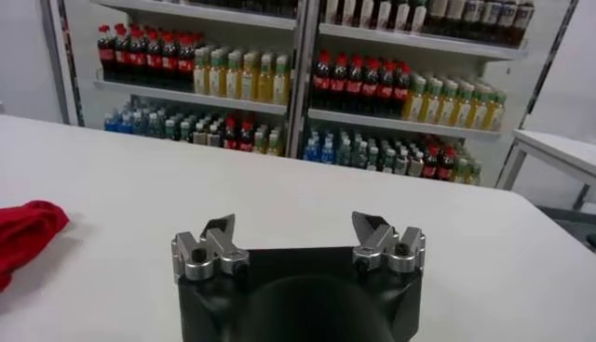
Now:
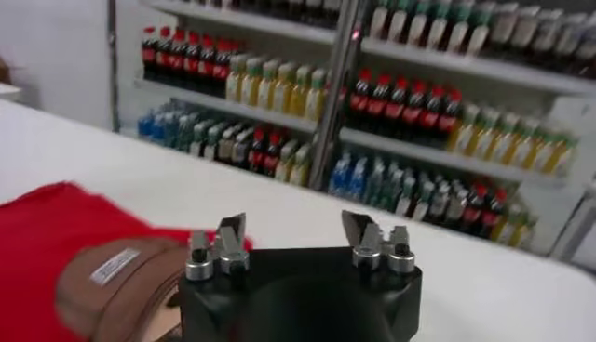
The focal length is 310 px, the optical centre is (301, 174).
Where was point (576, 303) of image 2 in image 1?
[511, 211]
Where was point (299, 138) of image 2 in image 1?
[268, 123]
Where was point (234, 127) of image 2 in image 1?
[204, 119]
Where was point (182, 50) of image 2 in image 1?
[143, 47]
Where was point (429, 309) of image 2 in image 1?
[418, 226]
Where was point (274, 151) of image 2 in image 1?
[248, 137]
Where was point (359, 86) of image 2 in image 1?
[321, 68]
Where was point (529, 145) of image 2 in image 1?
[469, 105]
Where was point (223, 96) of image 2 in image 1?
[192, 89]
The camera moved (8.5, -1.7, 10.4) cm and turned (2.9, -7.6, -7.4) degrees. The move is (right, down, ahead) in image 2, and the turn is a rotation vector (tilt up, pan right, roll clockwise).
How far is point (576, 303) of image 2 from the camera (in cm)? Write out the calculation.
Same point in image 1: (511, 211)
Lens distortion: small
Corrected for the turn = (511, 211) rotated by (-2.9, 7.6, 7.4) degrees = (571, 265)
Shift in y = 265 - 303 = -38 px
Pixels from centre = 265 - 174 = 91 px
Depth = (focal length · move down - pixels from centre · move ahead) / shift = (310 · (-1.7) - 91 · 10.4) / (-38) = (-527 - 946.4) / (-38) = -1473.4 / (-38) = 38.8 cm
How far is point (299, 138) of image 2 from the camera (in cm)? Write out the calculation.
Same point in image 1: (268, 123)
Lens distortion: small
Corrected for the turn = (268, 123) rotated by (-2.9, 7.6, 7.4) degrees = (315, 138)
Shift in x = 315 - 299 = 16 px
Pixels from centre = 315 - 301 = 14 px
Depth = (focal length · move right - pixels from centre · move ahead) / shift = (310 · 8.5 - 14 · 10.4) / 16 = (2635 - 145.6) / 16 = 2489.4 / 16 = 155.6 cm
